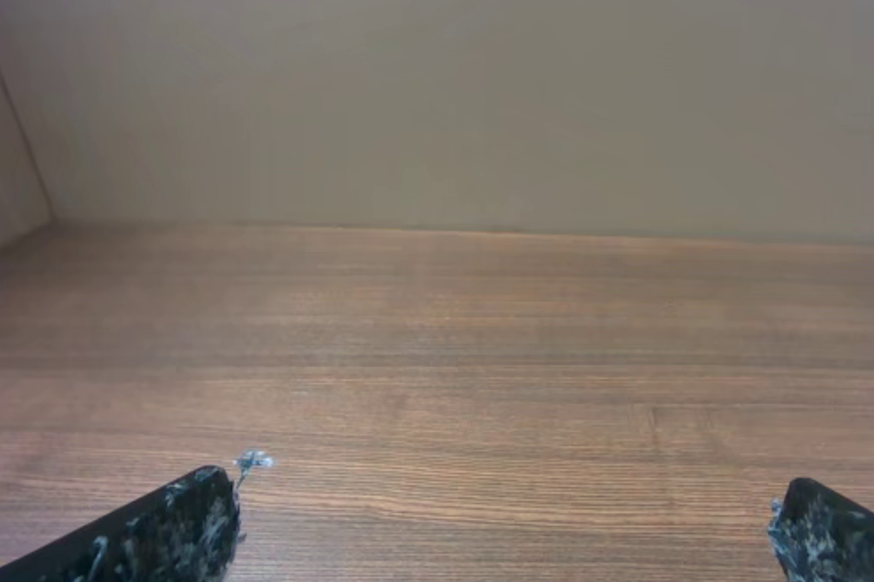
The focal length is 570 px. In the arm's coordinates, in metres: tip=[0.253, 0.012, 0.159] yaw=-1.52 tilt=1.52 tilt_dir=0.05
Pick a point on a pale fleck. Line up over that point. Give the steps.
Pale fleck: at (252, 461)
Going straight down, the gripper lands: below the picture
Gap right in the picture ≈ -0.150 m
Gap up in the picture ≈ 0.174 m
Picture right, in the arm's axes = (cos(yaw), sin(yaw)) = (cos(-1.52), sin(-1.52)) = (0.051, -0.999)
Picture up, in the arm's axes = (-sin(yaw), cos(yaw)) = (0.999, 0.051)
Move = gap right × picture right + gap up × picture up = -0.150 × (0.051, -0.999) + 0.174 × (0.999, 0.051) = (0.166, 0.159) m
New position = tip + move = (0.253, 0.012) + (0.166, 0.159) = (0.419, 0.171) m
Length of the move = √(0.166² + 0.159²) = 0.230 m
Lined up to begin with (within 0.02 m)? 0.230 ≥ 0.02, so no
